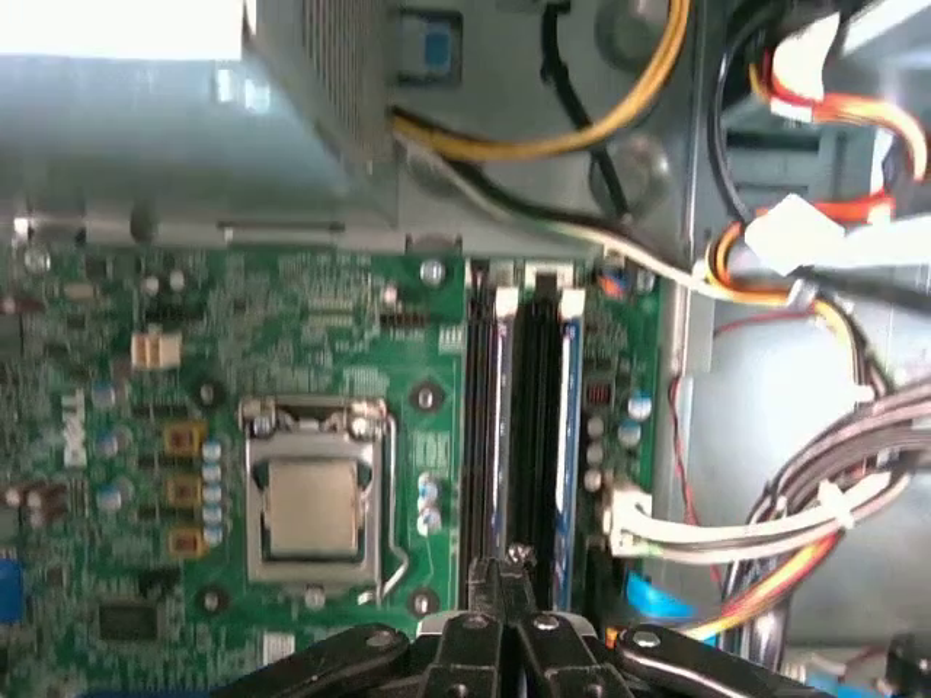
The overall length of the socket works out to 2.6 inches.
To grasp the socket, the gripper must open about 1.9 inches.
In this image, the depth of the white latches is roughly 7.2 inches.
